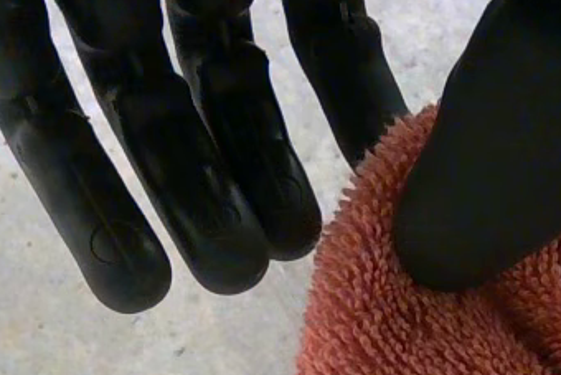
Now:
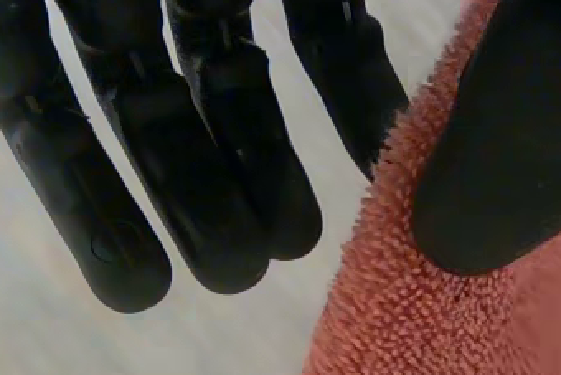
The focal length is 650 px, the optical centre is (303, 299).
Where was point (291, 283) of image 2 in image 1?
out of view
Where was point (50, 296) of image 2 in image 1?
out of view
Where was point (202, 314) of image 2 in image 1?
out of view
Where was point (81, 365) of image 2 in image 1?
out of view
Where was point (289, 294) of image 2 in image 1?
out of view
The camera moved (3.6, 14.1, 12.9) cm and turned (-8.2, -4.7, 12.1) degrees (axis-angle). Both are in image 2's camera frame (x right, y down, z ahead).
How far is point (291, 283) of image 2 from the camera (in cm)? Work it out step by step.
In image 1: out of view, so can't triangulate
Depth by eye ≈ 57.5 cm
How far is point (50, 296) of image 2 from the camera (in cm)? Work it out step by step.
In image 1: out of view, so can't triangulate
Depth by eye ≈ 56.3 cm
